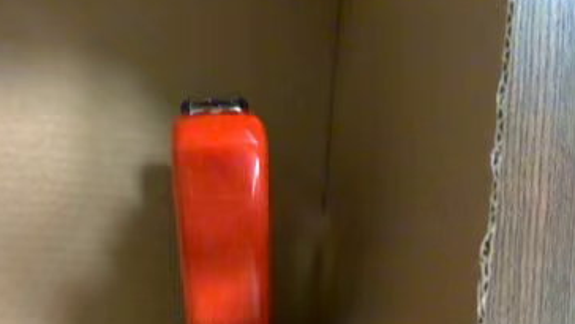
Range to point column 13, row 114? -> The camera is 161 mm from point column 13, row 114.
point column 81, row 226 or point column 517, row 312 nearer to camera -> That would be point column 81, row 226.
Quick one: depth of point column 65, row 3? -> About 164 mm from the camera.
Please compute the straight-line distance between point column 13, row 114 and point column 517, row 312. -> I get 193 mm.
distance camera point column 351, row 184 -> Approximately 153 mm.
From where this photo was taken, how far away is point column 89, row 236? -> Around 165 mm.
